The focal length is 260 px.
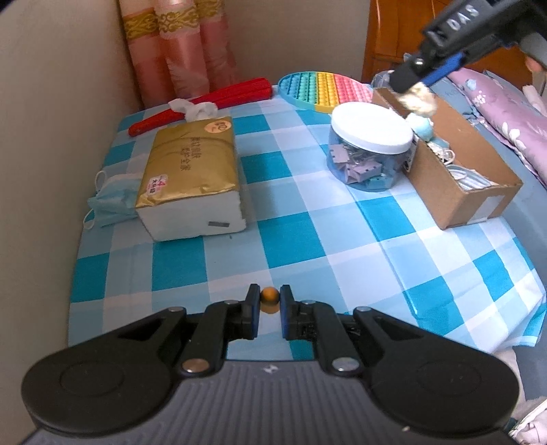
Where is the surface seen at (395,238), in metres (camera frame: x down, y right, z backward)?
(0.009, 0.129, -0.245)

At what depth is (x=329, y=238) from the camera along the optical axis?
24.8cm

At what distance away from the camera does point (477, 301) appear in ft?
0.635

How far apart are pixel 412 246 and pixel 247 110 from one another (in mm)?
343

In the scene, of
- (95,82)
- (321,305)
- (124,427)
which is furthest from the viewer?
(95,82)

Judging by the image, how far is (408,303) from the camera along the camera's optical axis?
0.661 ft

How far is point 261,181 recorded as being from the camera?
0.980 feet

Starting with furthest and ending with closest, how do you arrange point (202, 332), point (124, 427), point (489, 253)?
point (489, 253), point (202, 332), point (124, 427)

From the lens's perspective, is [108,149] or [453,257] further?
[108,149]

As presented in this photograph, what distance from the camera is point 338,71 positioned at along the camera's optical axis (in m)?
1.083

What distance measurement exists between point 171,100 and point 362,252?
58.8cm

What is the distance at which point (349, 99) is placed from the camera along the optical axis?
427 mm

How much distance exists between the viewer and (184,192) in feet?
0.675

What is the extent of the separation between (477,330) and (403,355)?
0.706ft

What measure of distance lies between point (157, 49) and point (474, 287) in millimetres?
727

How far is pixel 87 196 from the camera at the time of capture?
0.286 m

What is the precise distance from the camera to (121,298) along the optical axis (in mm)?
210

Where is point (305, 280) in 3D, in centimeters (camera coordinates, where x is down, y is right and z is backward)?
(4.4, 3.0, -22.1)

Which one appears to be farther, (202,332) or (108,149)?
(108,149)

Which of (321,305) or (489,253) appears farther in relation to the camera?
(489,253)

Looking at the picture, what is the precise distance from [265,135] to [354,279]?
24.6 cm

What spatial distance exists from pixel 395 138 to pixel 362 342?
0.235 m

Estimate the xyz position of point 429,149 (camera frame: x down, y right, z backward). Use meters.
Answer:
(-0.091, 0.178, -0.238)
